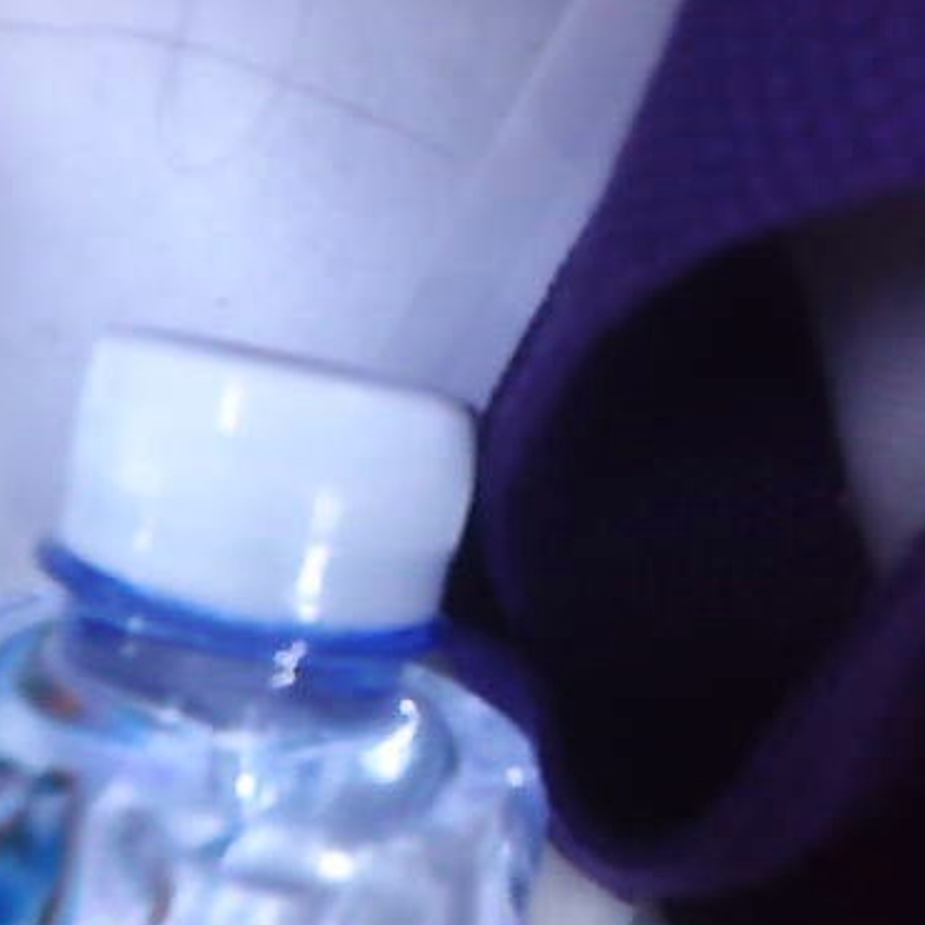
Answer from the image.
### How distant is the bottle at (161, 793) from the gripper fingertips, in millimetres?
Something like 20 millimetres.

